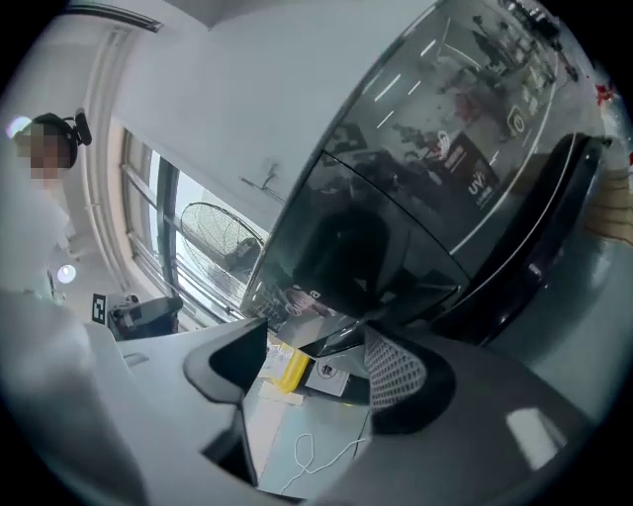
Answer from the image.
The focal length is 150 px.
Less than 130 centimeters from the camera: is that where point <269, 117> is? yes
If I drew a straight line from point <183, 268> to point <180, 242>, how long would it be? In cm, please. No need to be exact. 55 centimeters
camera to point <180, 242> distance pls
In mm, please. 1801 millimeters
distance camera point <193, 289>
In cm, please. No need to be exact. 228 centimeters
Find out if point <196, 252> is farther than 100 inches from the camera no
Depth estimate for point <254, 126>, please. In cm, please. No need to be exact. 69 centimeters
